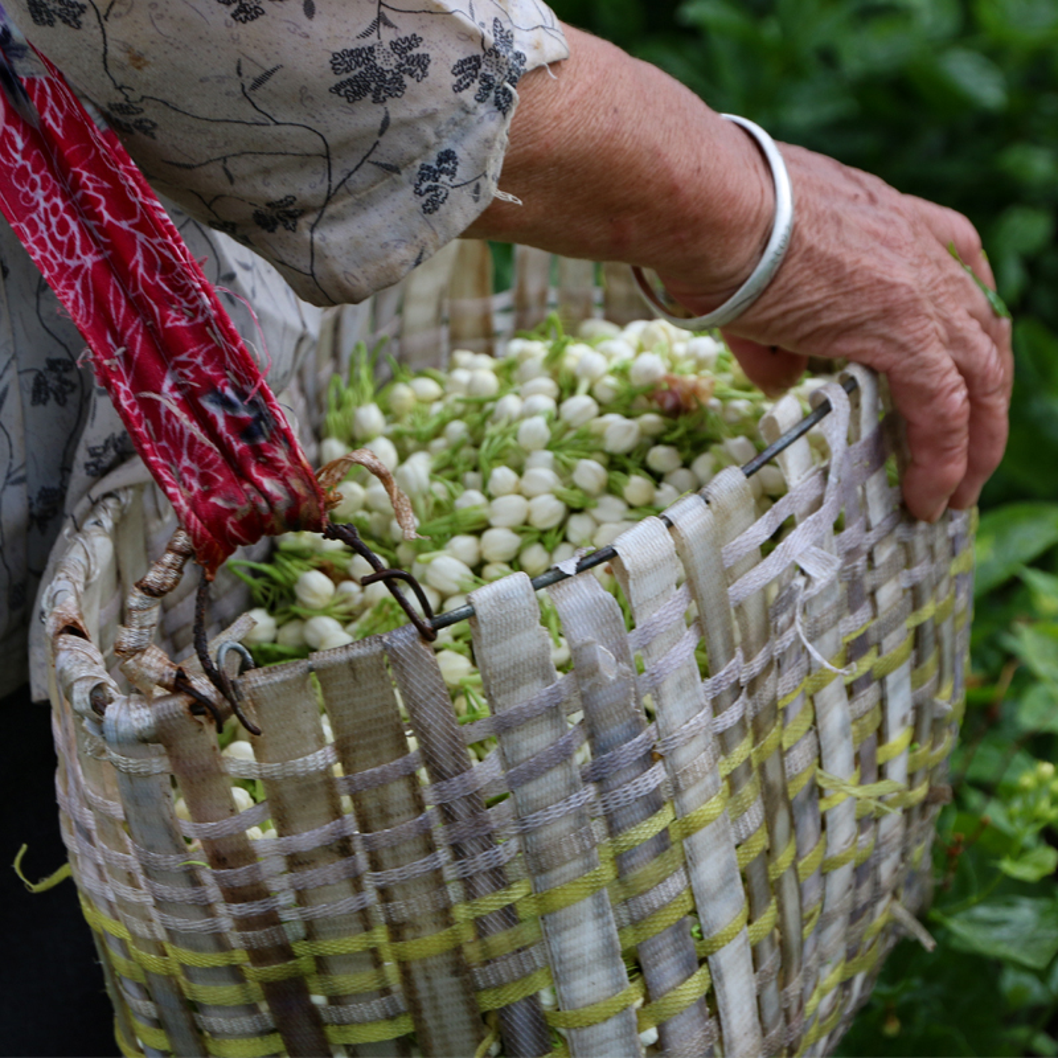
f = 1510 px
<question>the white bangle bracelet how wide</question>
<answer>I'd put it at 6.4 cm.</answer>
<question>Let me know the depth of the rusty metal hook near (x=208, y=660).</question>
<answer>Roughly 38.4 cm from the viewpoint.</answer>
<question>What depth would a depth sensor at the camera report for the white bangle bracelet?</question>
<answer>Depth: 50.9 cm.</answer>
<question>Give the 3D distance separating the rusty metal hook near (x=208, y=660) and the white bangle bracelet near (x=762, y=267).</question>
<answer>Around 23.7 cm.</answer>
